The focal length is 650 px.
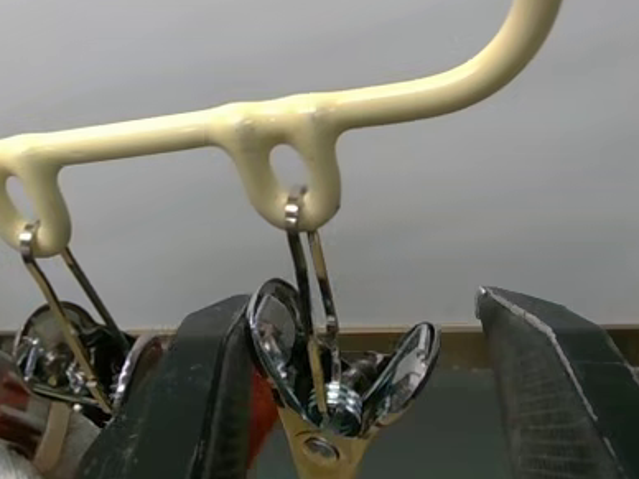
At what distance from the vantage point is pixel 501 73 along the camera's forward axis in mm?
98

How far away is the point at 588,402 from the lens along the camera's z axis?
6.9cm

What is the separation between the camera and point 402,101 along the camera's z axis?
104 mm

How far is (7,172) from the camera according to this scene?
0.12 m

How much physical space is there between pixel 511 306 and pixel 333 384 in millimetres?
33

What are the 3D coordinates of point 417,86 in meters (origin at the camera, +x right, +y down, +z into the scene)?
(0.016, -0.025, 0.103)

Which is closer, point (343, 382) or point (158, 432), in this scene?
point (158, 432)

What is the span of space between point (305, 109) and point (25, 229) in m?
0.07

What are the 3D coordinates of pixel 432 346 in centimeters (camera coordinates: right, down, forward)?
(2.0, 1.9, 11.3)

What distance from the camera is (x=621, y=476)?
62mm

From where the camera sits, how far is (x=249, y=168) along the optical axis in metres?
0.11

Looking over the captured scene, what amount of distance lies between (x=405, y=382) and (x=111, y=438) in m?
0.06

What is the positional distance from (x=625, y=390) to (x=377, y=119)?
0.06 meters

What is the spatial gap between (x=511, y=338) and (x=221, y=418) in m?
0.04

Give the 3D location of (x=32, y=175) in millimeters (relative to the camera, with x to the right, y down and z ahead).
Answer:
(-55, -12, 122)

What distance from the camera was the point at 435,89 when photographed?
0.335 ft

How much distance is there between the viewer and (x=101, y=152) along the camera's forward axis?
0.12m

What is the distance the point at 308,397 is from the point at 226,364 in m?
0.03

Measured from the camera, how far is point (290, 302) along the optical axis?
0.11 meters
